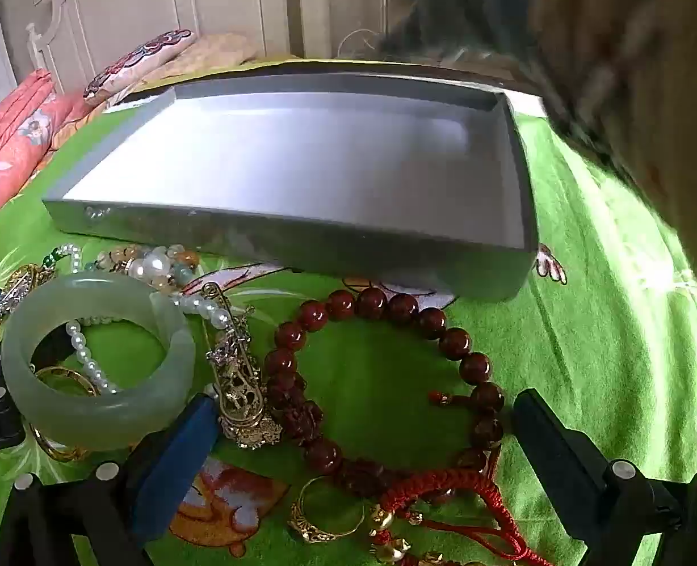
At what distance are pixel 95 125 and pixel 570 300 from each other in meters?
0.520

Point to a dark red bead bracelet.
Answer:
(418, 317)

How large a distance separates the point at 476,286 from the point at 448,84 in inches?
6.91

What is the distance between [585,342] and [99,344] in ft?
0.718

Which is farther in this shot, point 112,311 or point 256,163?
point 256,163

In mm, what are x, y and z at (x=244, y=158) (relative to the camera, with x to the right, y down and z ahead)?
(-69, -83, 215)

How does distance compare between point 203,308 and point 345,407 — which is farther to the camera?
point 203,308

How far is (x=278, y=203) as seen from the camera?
0.182 metres

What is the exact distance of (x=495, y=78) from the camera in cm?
32.4

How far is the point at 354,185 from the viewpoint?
18.8 centimetres

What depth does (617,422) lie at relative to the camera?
0.319ft

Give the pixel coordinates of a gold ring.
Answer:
(326, 520)

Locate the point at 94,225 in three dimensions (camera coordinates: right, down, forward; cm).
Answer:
(-15.6, -3.7, 17.1)

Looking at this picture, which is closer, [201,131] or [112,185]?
[112,185]

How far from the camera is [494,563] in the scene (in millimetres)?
74

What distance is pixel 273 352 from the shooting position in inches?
4.69

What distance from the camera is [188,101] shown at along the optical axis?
0.907 ft

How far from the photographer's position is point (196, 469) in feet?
0.280

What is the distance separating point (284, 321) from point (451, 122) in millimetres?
194
